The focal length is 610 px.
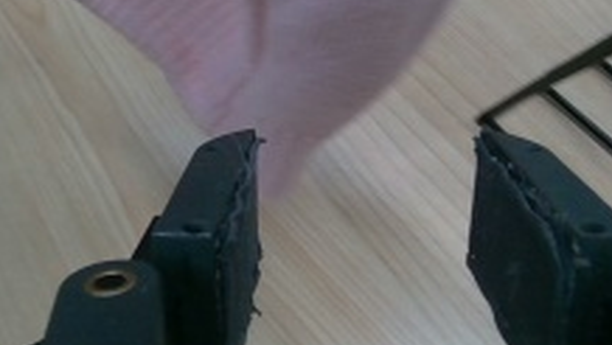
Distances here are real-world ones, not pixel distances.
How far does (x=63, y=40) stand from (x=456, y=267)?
207 mm

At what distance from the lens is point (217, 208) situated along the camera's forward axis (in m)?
0.080

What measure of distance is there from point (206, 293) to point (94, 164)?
7.53 inches

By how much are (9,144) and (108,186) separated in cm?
5.1

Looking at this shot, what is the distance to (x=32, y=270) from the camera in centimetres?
22.6

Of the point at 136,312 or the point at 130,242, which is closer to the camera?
the point at 136,312

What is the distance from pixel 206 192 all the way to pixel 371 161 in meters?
0.164

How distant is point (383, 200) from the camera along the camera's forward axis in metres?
0.234

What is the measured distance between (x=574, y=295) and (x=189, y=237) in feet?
0.146

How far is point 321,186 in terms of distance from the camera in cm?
23.9

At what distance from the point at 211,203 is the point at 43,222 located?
0.178m

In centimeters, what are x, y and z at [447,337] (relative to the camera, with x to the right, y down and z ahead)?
(4.7, 5.5, 20.5)

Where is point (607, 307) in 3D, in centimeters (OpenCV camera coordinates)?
(3.4, 1.5, 6.9)

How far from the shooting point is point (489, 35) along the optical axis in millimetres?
278

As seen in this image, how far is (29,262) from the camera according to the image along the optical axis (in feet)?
0.747

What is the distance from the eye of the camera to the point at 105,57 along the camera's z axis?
0.281 metres

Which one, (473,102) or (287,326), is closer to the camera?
(287,326)

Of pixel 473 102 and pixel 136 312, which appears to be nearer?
pixel 136 312

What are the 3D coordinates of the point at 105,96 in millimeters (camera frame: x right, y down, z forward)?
(-88, -34, 269)

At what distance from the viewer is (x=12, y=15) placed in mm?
300

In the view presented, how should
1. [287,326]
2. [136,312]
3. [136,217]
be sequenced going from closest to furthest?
[136,312] < [287,326] < [136,217]

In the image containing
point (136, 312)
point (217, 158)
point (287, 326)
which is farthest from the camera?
point (287, 326)

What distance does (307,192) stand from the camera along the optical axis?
9.36 inches
